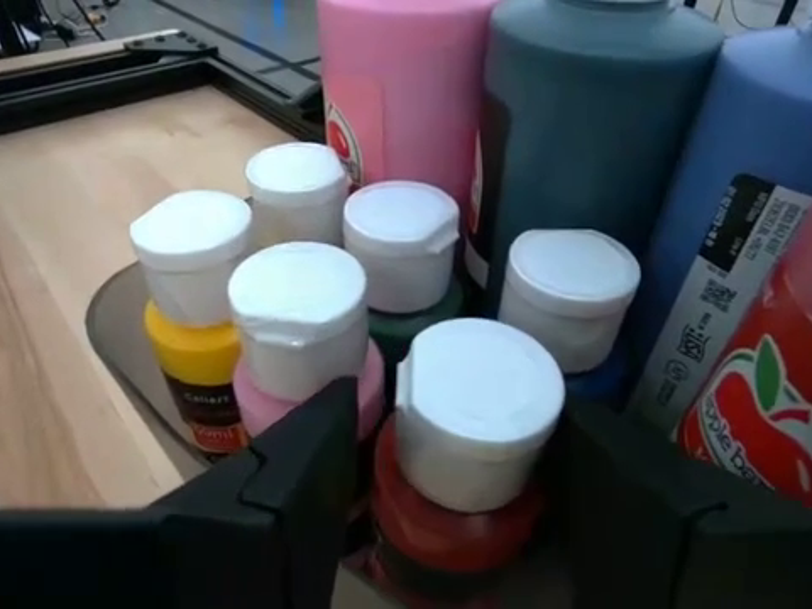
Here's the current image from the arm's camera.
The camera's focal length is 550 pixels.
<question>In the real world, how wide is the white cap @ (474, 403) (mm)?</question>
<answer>roughly 27 millimeters</answer>
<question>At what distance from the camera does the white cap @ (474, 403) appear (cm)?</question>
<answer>roughly 8.9 centimeters</answer>
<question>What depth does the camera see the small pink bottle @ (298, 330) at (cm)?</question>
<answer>roughly 9.5 centimeters</answer>
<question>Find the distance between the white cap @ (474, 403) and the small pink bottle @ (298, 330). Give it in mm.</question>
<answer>roughly 32 millimeters</answer>
